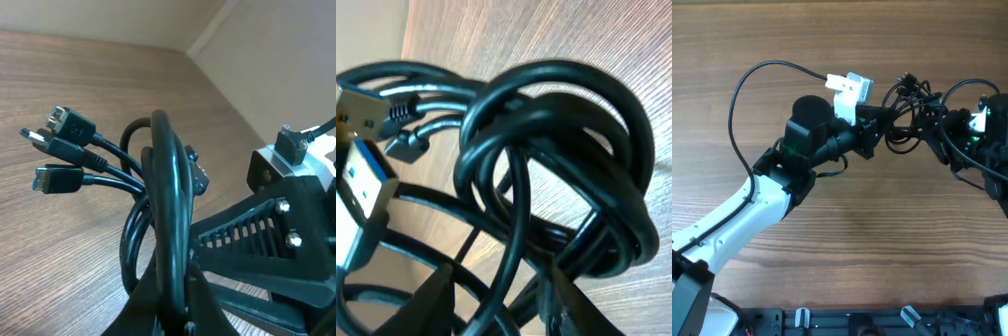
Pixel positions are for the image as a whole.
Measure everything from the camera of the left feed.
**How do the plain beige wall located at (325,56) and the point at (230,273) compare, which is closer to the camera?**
point at (230,273)

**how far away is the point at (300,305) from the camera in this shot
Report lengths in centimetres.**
15.7

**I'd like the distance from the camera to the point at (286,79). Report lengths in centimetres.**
73.6

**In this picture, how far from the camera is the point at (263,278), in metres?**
0.135

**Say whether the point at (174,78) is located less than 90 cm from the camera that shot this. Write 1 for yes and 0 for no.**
1

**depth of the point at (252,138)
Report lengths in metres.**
0.766

